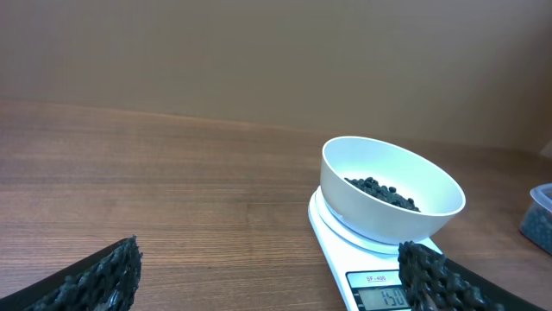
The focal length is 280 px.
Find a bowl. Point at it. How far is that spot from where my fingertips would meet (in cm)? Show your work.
Where the fingertips would meet: at (274, 255), depth ≈ 9.5 cm
Bowl: at (359, 158), depth ≈ 40.5 cm
Ahead = object depth - fingertip depth = 40.5 - 9.5 = 31.0 cm
Right of the fingertips ≈ 11.9 cm
Down from the fingertips ≈ -3.1 cm
Distance = sqrt(ahead^2 + right^2 + down^2) = sqrt(31.0^2 + 11.9^2 + (-3.1)^2) = 33.3 cm
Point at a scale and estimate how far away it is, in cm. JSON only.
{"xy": [360, 258], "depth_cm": 30.2}
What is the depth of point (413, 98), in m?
0.68
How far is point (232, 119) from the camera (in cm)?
61.4
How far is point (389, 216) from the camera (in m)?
0.27
